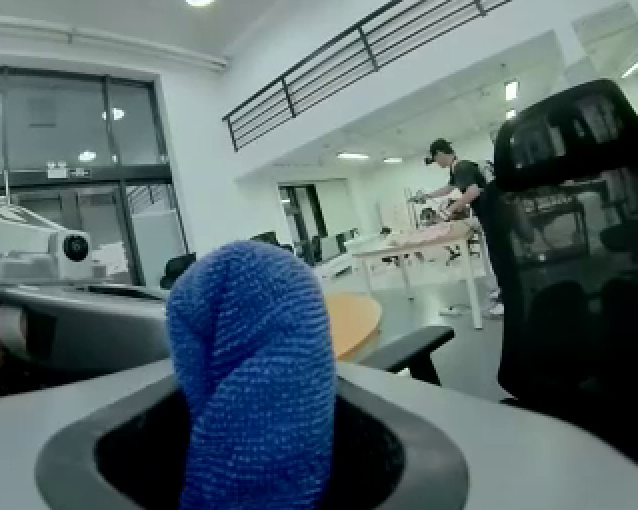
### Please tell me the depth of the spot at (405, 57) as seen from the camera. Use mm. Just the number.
3299

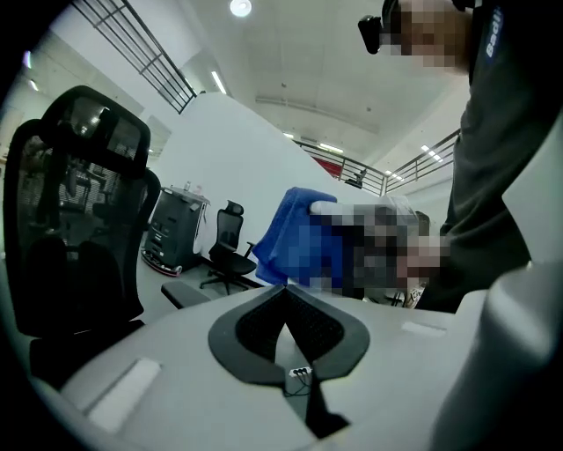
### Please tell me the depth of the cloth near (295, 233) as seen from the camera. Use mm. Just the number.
187

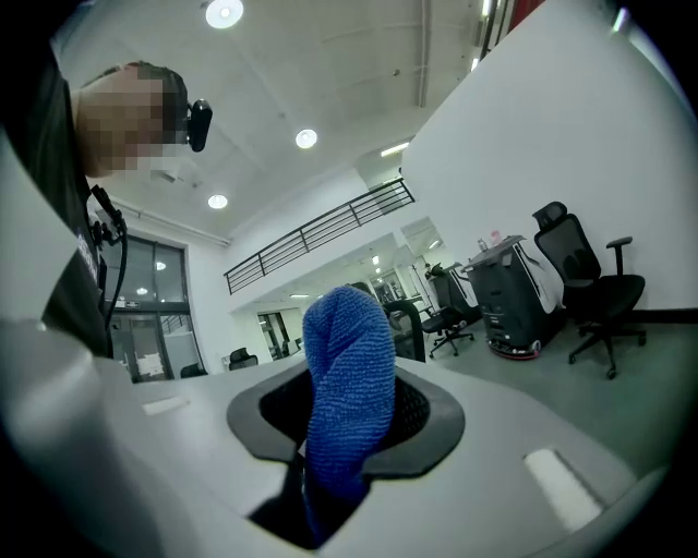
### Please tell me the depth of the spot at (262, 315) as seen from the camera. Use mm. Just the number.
6071

